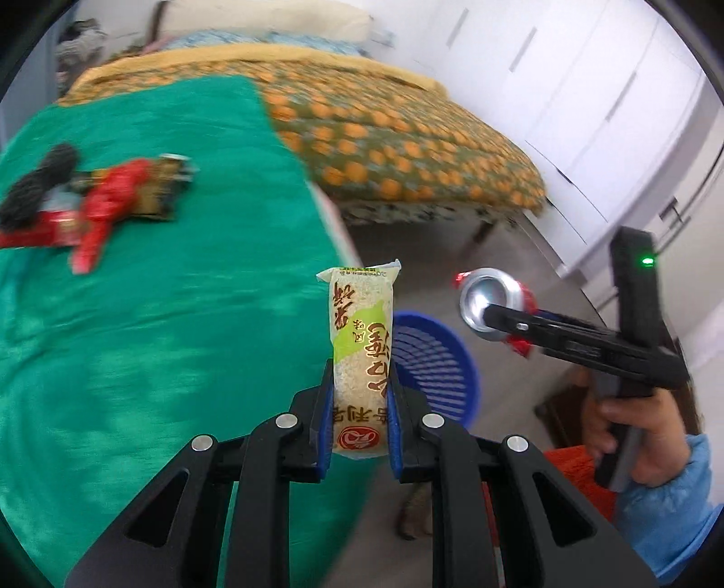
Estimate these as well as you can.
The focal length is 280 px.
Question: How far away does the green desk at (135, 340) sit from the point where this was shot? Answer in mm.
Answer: Approx. 129 mm

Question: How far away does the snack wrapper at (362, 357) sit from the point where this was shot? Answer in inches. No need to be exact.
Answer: Approx. 4 in

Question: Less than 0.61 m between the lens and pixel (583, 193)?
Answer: No

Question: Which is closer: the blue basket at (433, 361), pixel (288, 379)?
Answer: Pixel (288, 379)

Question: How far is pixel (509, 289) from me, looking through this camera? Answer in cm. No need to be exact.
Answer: Approx. 19 cm

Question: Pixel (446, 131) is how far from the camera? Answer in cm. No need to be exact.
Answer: Approx. 65 cm

